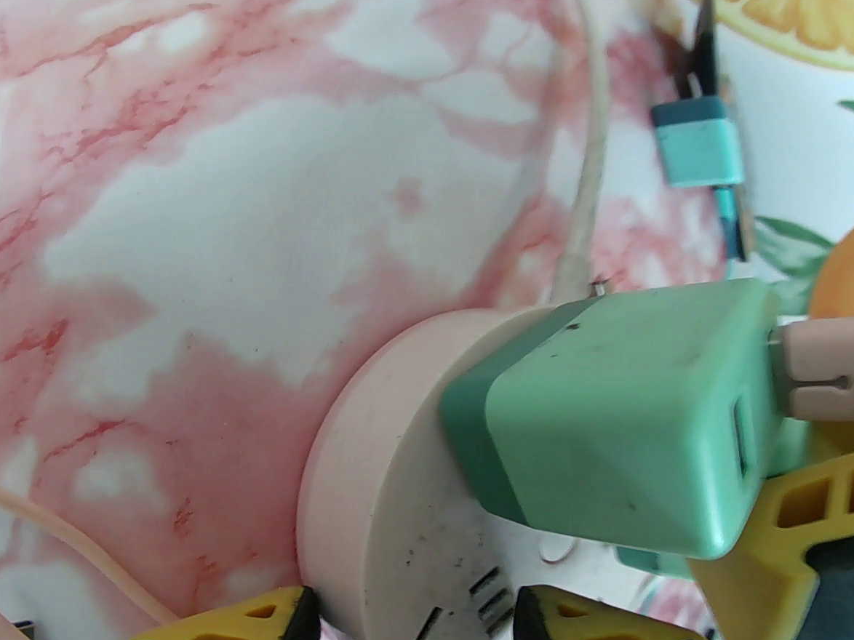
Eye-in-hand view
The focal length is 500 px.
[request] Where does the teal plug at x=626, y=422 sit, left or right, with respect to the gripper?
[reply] right
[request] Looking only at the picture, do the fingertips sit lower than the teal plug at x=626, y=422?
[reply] yes
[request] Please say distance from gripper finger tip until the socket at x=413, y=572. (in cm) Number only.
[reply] 1.9
